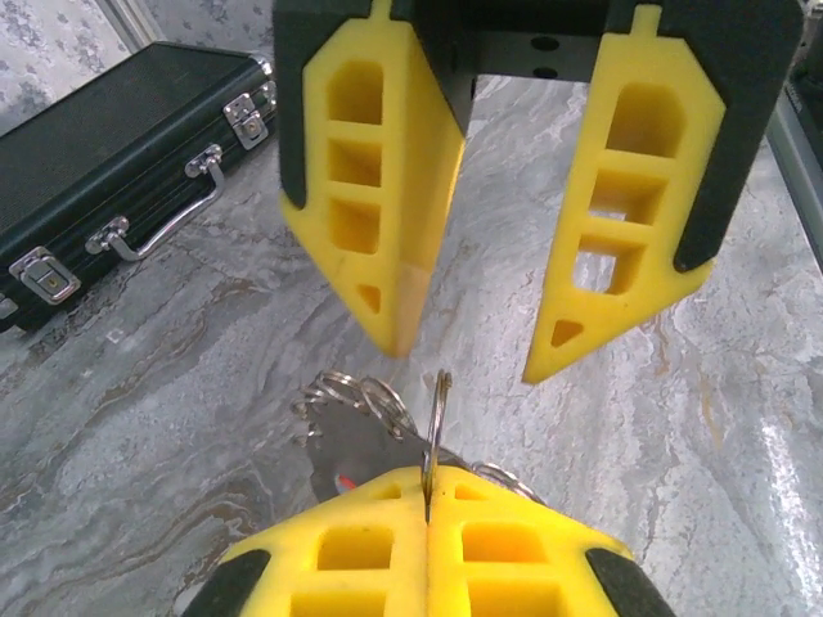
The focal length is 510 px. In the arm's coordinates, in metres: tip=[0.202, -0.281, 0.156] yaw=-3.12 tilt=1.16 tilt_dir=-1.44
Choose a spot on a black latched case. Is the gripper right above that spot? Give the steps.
Black latched case: pixel (126, 157)
Spot straight below the gripper: below the picture
Error right in the picture ~ -0.243 m
Error up in the picture ~ 0.294 m
Picture right, in the arm's axes = (cos(yaw), sin(yaw)) = (cos(-3.12), sin(-3.12)) = (-1.000, -0.022)
Picture up, in the arm's axes = (-sin(yaw), cos(yaw)) = (0.022, -1.000)
Move = error right * picture right + error up * picture up = -0.243 * (-1.000, -0.022) + 0.294 * (0.022, -1.000) = (0.249, -0.289) m
Goal = tip + move = (0.202, -0.281) + (0.249, -0.289) = (0.451, -0.570) m
Length of the move = sqrt(0.249**2 + (-0.289)**2) = 0.381 m
Lined up (within 0.02 m)? 0.381 >= 0.02, so no
